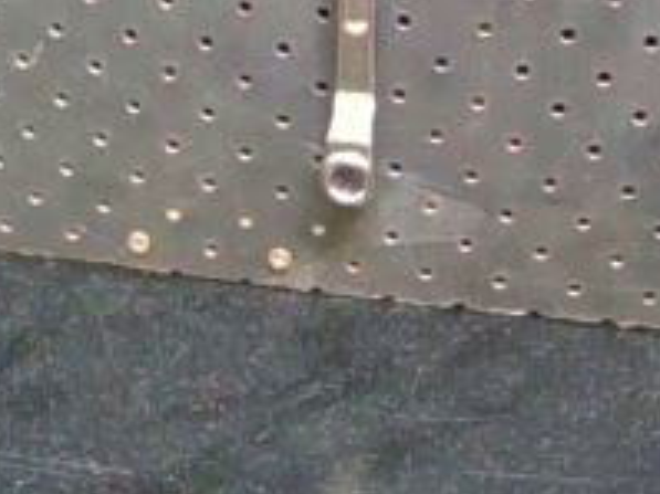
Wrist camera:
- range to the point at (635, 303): 37.0 cm
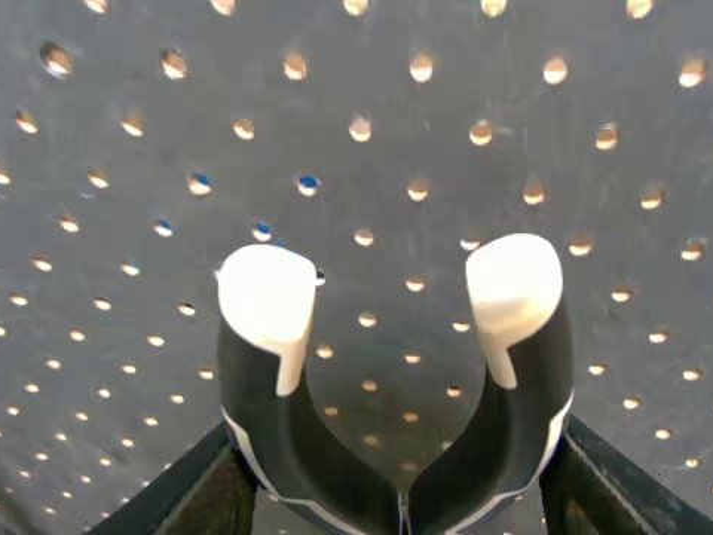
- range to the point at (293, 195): 12.0 cm
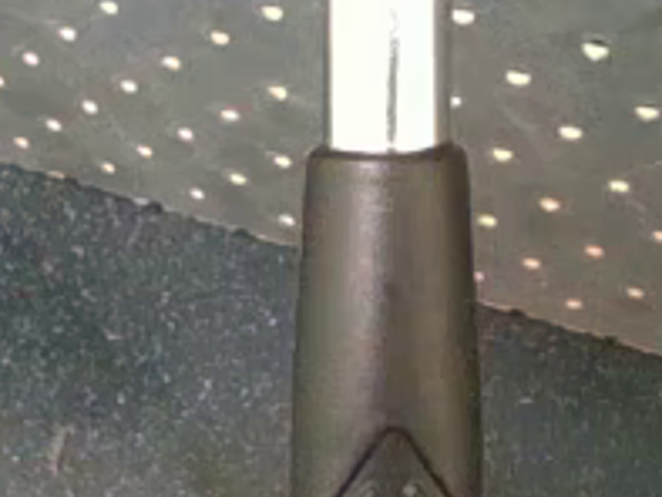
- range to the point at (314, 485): 8.5 cm
